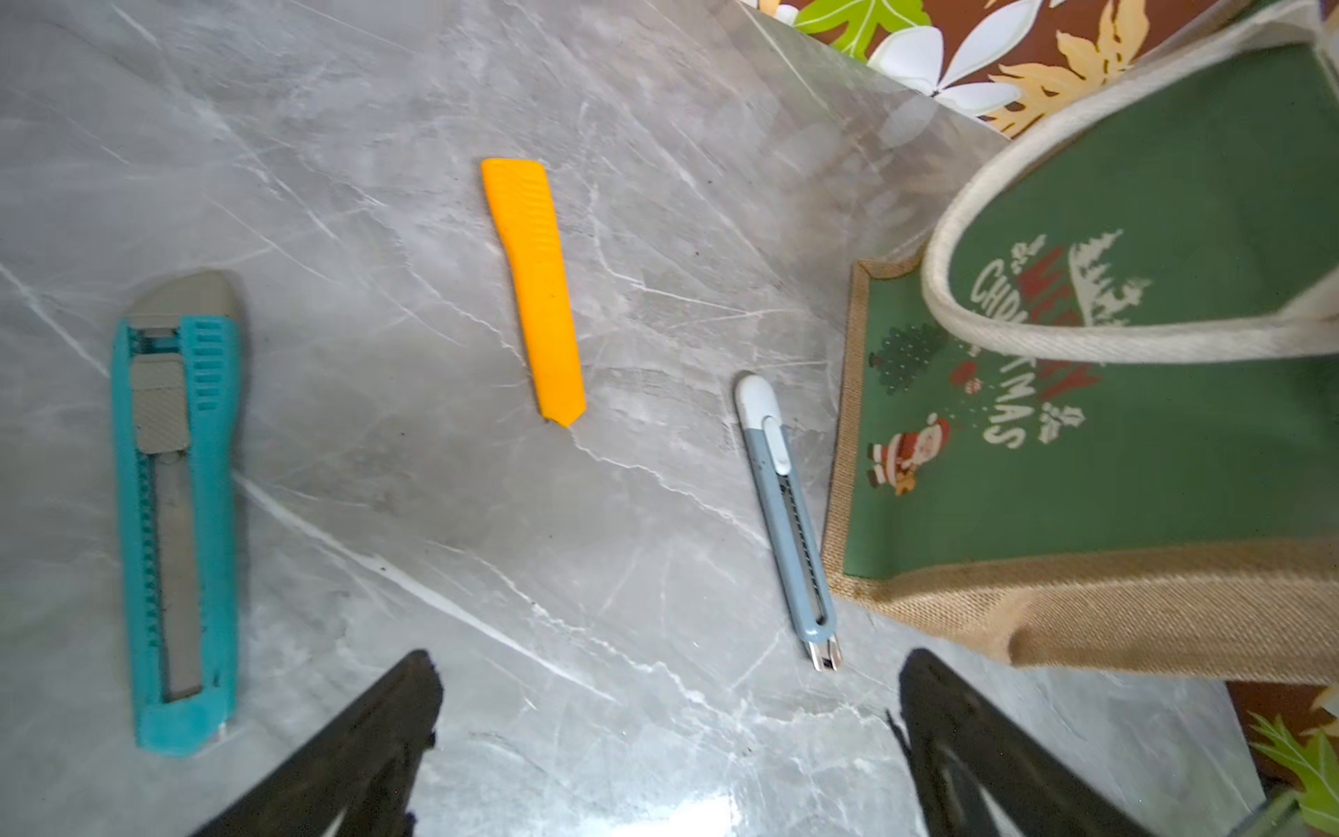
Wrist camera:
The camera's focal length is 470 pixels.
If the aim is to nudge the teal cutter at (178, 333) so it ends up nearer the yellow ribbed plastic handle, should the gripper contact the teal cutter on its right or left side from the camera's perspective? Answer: left
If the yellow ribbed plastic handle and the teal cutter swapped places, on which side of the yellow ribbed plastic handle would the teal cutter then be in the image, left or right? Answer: right
